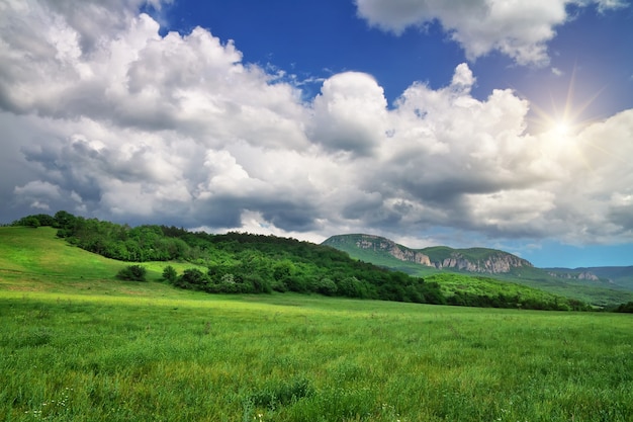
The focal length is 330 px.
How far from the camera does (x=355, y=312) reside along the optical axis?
1848 inches

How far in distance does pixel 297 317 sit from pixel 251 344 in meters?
17.9

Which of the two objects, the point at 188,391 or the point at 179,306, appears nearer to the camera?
the point at 188,391

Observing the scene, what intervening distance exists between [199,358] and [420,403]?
581 cm

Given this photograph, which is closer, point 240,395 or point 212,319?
point 240,395

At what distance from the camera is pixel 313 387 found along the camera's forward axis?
6551 millimetres

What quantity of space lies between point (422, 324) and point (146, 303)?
112ft

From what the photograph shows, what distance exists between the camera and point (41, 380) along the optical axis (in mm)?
6160

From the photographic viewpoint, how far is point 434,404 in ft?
20.0

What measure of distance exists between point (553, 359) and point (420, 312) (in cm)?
4085

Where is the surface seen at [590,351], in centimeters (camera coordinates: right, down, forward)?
(1026, 527, 1245)

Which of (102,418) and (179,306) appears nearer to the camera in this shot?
(102,418)

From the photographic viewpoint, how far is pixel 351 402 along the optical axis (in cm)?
566

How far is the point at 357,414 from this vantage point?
205 inches

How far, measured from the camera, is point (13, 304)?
86.0ft

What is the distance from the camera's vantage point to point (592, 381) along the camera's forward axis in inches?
316

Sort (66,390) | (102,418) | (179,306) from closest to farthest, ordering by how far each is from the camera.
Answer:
(102,418) → (66,390) → (179,306)

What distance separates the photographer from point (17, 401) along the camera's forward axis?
542 cm

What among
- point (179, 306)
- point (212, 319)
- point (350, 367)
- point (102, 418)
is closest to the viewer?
point (102, 418)

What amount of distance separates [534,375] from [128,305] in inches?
1415

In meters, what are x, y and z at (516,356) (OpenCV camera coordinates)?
(6.62, 4.83, 11.01)

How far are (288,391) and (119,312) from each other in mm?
23334

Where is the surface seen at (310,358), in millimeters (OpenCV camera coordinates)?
(-163, 4327, 9727)
